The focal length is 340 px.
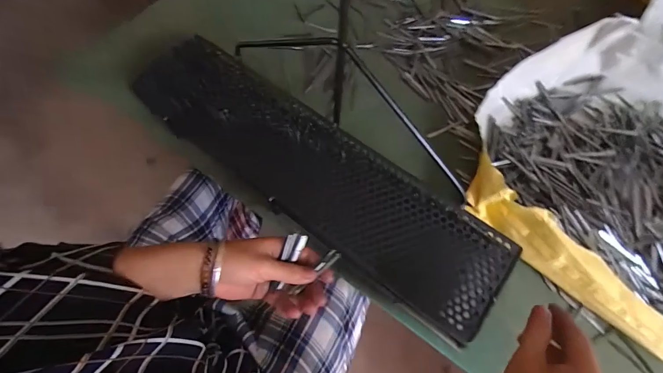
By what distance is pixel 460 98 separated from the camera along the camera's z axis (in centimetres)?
61.3

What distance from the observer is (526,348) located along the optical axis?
31.4cm

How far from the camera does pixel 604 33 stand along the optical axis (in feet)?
1.892

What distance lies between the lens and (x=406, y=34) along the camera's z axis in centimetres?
67.9

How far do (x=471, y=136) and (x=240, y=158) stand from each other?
382 mm

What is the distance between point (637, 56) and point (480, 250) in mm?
489

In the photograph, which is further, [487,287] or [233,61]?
[233,61]

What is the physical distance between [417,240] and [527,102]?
33.9 centimetres

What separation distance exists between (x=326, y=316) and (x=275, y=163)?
23.4cm

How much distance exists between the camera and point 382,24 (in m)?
0.693

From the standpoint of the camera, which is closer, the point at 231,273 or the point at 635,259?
the point at 231,273

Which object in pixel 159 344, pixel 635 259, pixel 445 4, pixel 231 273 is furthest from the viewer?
pixel 445 4

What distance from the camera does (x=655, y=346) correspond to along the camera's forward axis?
1.382ft

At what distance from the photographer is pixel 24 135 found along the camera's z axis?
1167mm

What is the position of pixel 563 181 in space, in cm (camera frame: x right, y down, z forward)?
(34.2, -0.7, 50.8)

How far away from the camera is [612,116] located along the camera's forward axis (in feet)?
1.946

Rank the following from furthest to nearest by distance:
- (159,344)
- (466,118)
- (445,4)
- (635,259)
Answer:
(445,4) > (466,118) > (635,259) > (159,344)

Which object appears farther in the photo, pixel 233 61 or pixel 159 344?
pixel 233 61

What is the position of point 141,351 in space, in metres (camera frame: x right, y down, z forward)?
(-0.154, 0.134, 0.280)

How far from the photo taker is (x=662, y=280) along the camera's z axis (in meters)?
0.480

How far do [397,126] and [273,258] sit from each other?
0.374m

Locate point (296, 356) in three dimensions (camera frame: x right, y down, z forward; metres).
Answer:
(-0.046, 0.227, 0.459)

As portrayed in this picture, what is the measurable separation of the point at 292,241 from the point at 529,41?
63.3 cm
